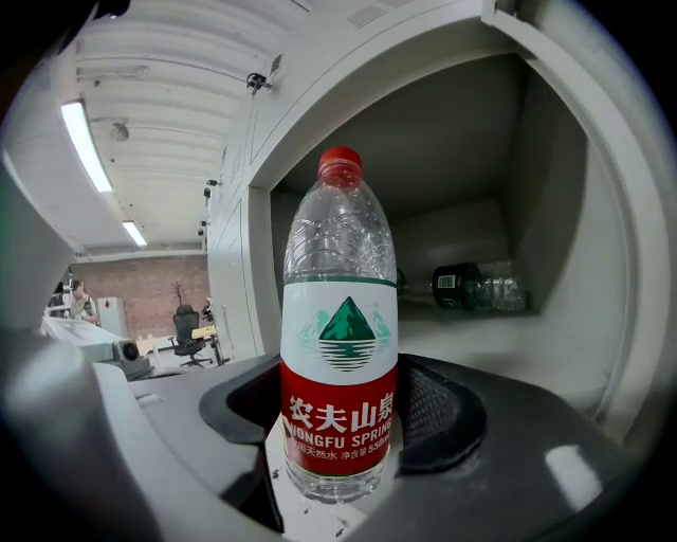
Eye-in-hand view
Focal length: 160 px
Along the camera's viewing axis, the spot at pixel (462, 231) is 32 centimeters out.
The direct distance between the spot at pixel (346, 304) and the spot at pixel (252, 336) works out to 17 centimeters.
Measured from the camera, the spot at pixel (428, 403) is 5 centimeters away.
The distance from the spot at pixel (462, 231) to the spot at pixel (428, 403) is 40 centimeters.
The spot at pixel (387, 407) lies at roughly 6 centimeters from the camera.
The 3D distance between the spot at pixel (454, 208) and the spot at pixel (387, 407) comes to 43 centimeters.
